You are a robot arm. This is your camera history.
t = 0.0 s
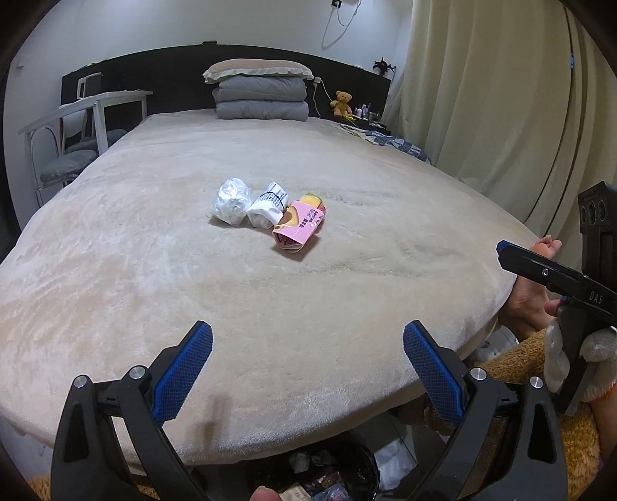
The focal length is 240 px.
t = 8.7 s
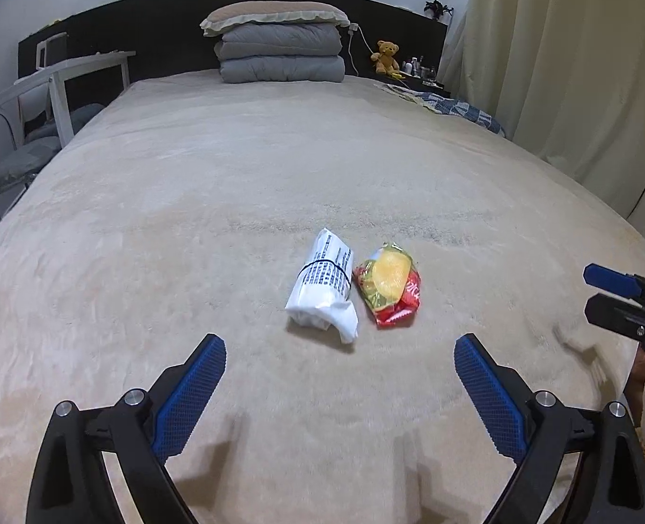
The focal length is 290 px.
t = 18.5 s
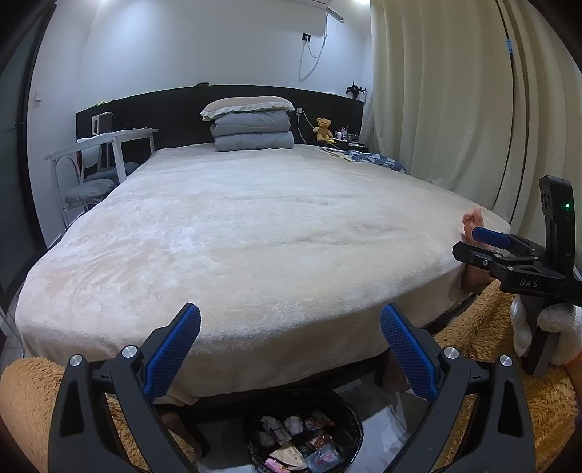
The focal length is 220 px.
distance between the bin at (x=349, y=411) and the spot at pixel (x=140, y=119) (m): 2.36
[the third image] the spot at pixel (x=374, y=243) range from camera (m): 0.39
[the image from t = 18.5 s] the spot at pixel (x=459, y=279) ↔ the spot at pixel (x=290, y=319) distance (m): 0.47
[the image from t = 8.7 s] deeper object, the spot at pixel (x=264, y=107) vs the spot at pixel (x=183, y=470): spot at pixel (x=264, y=107)
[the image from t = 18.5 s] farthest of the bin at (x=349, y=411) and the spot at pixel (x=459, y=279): spot at pixel (x=459, y=279)
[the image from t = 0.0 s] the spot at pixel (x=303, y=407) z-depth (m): 0.15
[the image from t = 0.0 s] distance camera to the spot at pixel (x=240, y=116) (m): 1.22
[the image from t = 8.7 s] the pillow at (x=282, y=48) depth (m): 1.05
